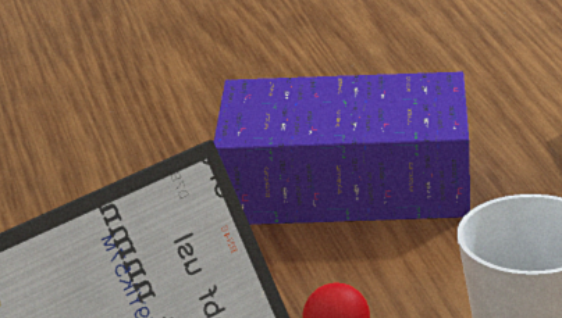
The scene depth at the cup located at x=532, y=304 is 95.2 cm.
As far as I can tell, the box located at x=347, y=147 is 115.3 cm from the camera.
From where the picture was taken, pixel x=498, y=299 is about 95.8 cm away.
Looking through the camera, pixel x=534, y=246 is about 102.2 cm away.
Between pixel x=206, y=303 and pixel x=525, y=84, the object deeper in the scene is pixel x=525, y=84.
From the lens, pixel x=498, y=233 is about 101.6 cm away.
The z-distance from the camera to pixel x=377, y=208 is 117.6 cm.
Taking depth into account, pixel x=498, y=299 and the cup located at x=532, y=304 are 2.0 cm apart.
